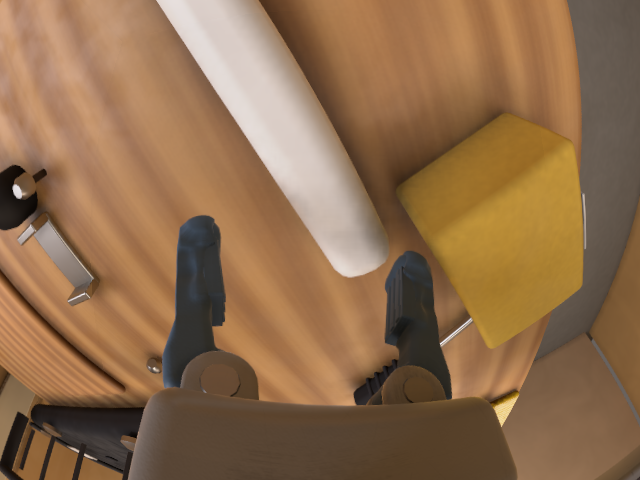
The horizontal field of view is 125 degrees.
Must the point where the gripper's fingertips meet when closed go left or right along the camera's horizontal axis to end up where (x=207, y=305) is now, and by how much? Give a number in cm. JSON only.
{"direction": "left", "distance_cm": 2.8}

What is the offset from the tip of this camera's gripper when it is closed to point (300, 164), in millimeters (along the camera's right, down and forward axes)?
(-3, -37, -4)

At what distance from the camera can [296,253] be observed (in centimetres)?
19.0

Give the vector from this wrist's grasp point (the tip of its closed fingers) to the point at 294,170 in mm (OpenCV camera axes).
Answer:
(-6, -35, -2)

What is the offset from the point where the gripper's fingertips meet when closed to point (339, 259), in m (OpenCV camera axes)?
(0.015, 0.004, 0.028)

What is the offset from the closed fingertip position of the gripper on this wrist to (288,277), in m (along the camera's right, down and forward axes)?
(-0.017, 0.020, 0.079)

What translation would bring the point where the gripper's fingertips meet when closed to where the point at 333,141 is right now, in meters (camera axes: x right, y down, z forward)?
(0.011, -0.048, -0.002)

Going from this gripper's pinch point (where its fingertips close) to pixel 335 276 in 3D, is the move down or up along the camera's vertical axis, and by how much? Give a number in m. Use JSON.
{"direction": "down", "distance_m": 0.020}

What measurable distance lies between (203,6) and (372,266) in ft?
0.48

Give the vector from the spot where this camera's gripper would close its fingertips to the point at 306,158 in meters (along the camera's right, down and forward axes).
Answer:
(-0.001, -0.040, -0.005)

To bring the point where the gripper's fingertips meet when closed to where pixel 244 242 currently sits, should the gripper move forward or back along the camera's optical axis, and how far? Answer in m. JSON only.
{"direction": "forward", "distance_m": 0.060}

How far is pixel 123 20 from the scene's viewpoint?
0.10 m

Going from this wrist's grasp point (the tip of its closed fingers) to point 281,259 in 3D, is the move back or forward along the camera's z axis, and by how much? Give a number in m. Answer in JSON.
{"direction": "forward", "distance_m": 0.069}

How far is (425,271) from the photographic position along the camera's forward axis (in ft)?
0.38

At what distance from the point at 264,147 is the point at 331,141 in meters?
0.03

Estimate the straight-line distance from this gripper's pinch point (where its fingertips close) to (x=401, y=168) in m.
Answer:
0.08

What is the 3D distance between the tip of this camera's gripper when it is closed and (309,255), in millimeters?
69

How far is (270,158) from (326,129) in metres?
0.03

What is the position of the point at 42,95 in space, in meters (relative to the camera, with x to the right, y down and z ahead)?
(-0.175, -0.091, 0.108)

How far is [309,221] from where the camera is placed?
5.47 inches
